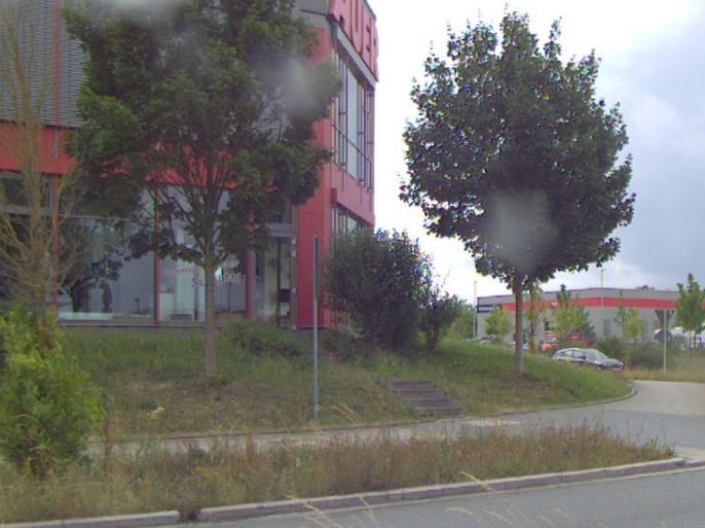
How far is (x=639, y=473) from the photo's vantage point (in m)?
10.9

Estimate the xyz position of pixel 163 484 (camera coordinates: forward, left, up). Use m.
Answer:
(9.26, 1.81, -2.06)

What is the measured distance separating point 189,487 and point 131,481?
1.76 feet

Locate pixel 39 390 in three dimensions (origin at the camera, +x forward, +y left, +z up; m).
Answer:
(9.42, 3.02, -1.19)

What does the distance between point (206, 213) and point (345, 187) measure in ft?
41.1

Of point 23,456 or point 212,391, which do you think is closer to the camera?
point 23,456

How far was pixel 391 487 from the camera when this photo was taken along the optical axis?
9797mm

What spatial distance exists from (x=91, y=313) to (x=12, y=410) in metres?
14.4

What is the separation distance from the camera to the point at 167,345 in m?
20.5

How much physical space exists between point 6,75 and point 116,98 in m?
6.15

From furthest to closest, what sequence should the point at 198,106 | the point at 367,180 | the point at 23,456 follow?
the point at 367,180 > the point at 198,106 > the point at 23,456

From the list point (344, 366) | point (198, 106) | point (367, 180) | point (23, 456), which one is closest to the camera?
point (23, 456)

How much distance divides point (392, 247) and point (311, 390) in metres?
7.48

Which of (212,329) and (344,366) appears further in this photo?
(212,329)

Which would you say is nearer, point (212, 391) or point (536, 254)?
point (212, 391)

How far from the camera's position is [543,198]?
67.2ft

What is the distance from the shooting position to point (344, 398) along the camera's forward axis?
58.1 ft

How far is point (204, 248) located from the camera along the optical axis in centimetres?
1811

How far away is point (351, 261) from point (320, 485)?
1432 cm

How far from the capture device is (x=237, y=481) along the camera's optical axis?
962 centimetres

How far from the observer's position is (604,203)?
21472mm

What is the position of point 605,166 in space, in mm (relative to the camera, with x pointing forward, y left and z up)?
(21108, -5617, 2073)

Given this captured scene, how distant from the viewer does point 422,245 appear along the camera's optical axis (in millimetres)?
24006
